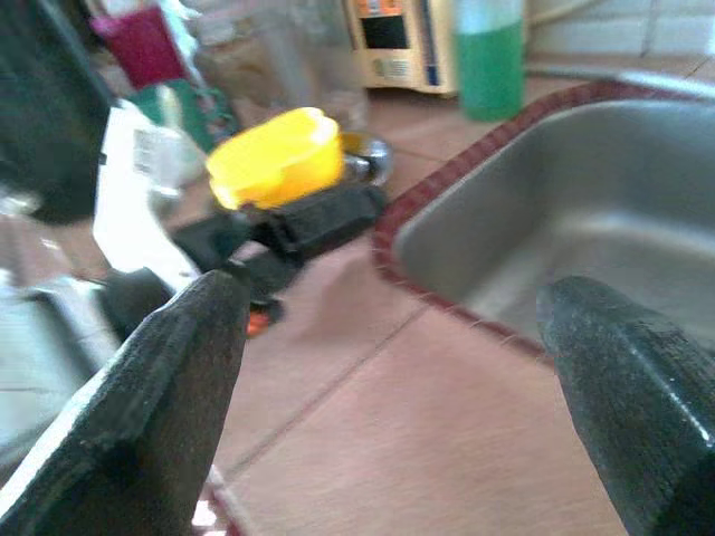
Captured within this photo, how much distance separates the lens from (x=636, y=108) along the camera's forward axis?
40.5cm

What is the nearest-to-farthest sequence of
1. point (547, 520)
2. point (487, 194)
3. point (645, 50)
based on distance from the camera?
point (547, 520), point (487, 194), point (645, 50)

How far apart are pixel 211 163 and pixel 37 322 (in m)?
0.228

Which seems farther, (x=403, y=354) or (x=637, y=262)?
(x=637, y=262)

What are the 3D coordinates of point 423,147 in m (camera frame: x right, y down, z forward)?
(0.062, -0.106, 0.418)

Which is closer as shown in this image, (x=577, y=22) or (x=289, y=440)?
(x=289, y=440)

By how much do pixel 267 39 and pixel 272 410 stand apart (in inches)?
14.42

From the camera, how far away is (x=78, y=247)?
17.18 inches

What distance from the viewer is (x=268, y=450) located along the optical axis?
0.678 ft

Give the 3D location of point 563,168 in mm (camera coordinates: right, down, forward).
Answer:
(210, -95, 450)

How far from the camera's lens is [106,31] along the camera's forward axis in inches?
25.98

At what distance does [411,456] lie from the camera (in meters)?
0.187

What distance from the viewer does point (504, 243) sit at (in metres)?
0.446

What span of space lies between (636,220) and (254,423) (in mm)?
429

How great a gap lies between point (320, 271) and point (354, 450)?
0.135 meters

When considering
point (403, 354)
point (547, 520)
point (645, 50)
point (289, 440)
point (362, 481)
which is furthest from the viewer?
point (645, 50)

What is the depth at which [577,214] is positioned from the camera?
0.476 metres

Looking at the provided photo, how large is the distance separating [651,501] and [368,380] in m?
0.165

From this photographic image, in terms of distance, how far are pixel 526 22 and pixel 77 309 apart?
1.789 feet

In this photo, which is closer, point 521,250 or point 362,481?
point 362,481

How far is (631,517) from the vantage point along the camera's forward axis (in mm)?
70

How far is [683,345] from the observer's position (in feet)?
0.218

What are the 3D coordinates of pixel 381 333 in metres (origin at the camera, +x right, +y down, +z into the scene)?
(0.013, 0.040, 0.246)
